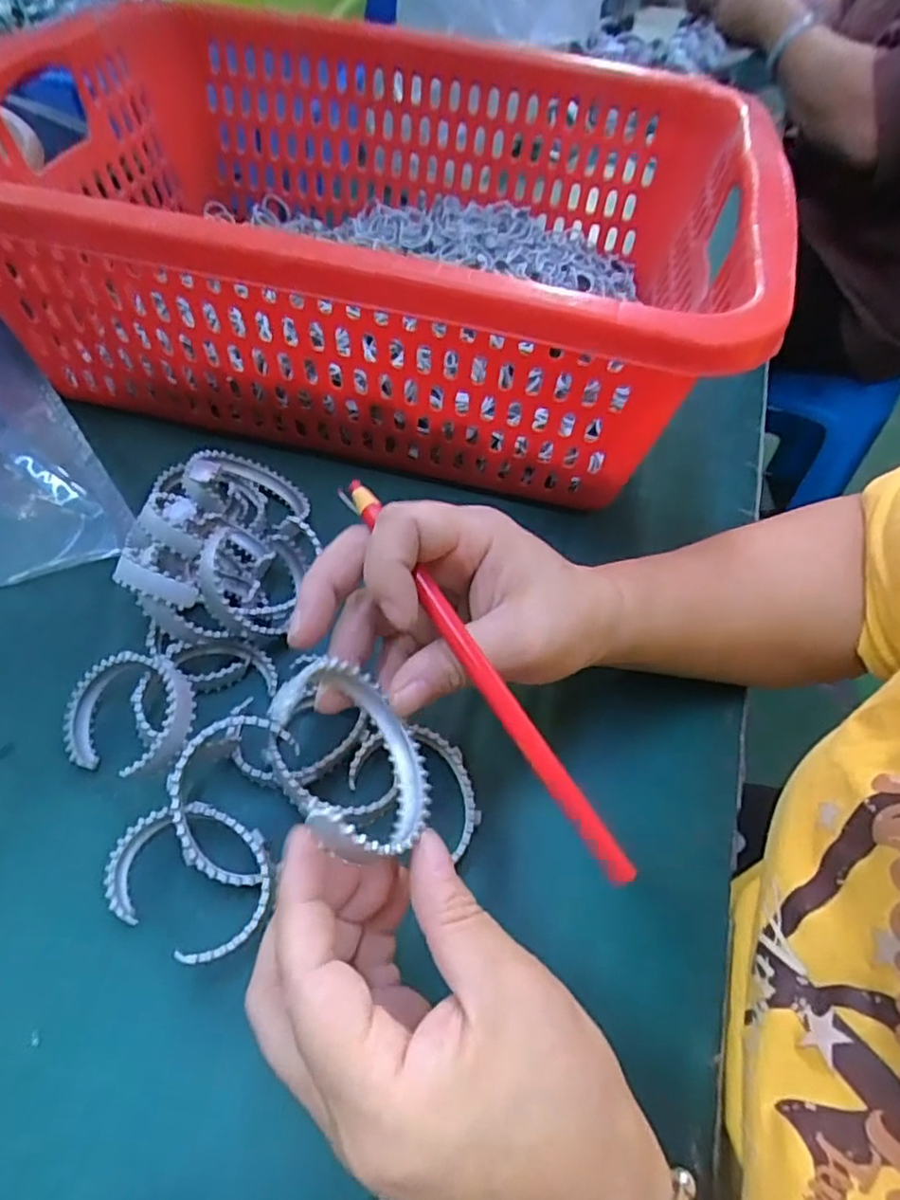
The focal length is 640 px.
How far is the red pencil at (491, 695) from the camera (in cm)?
23.2
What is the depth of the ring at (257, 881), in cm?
25.9
